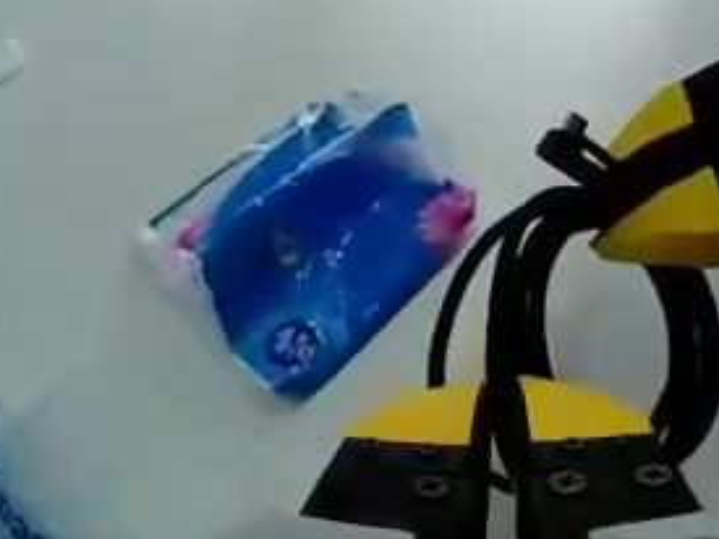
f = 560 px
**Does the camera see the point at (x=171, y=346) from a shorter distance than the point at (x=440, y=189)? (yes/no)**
yes

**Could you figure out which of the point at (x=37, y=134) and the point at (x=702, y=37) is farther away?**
the point at (x=702, y=37)

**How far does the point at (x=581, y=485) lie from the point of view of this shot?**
7.3 cm

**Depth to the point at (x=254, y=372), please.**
20.4 cm

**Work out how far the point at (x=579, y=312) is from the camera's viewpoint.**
23.6 cm

